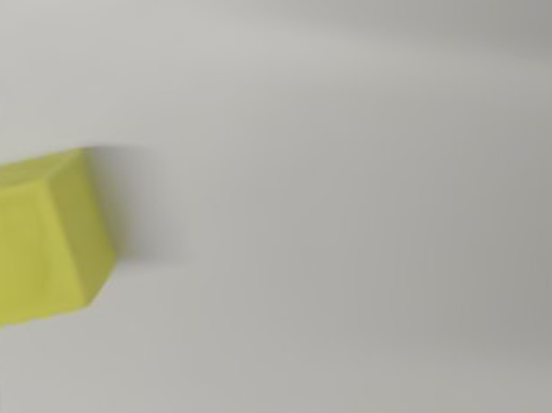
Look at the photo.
camera-to-point at <308, 335> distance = 42.3 cm
camera-to-point at <369, 301> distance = 41.6 cm
camera-to-point at <13, 16> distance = 38.9 cm
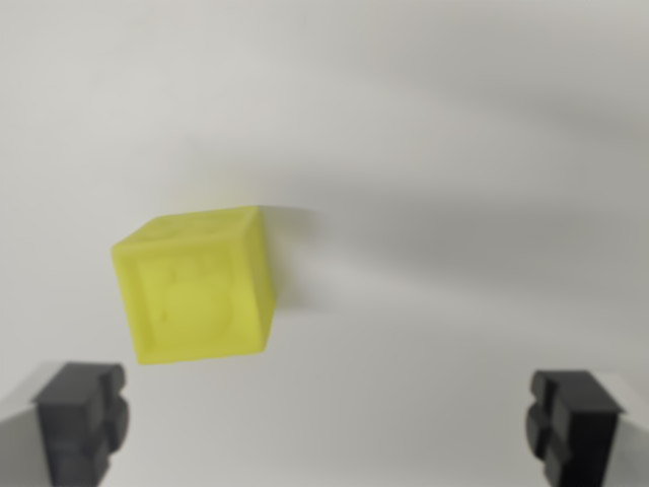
camera-to-point at <426, 308> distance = 27.2 cm
camera-to-point at <619, 166> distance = 25.3 cm
camera-to-point at <446, 232> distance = 26.1 cm
